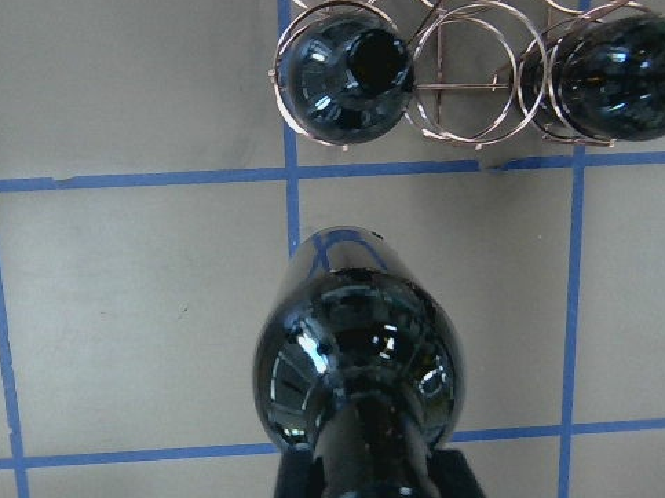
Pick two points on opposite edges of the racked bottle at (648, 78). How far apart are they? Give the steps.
Physical size ≈ 6.8 cm
Edges: (648, 15), (648, 139)
Size in pixels = 139 - 15 = 124 px
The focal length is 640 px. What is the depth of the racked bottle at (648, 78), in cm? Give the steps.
Distance = focal length · physical size / size in pixels = 640 · 6.8 / 124 = 35.1 cm
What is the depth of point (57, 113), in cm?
49.7
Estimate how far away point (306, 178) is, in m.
0.52
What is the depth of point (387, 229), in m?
0.53
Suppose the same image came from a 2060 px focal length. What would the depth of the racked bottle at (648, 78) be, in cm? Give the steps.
Distance = focal length · physical size / size in pixels = 2060 · 6.8 / 124 = 113.0 cm
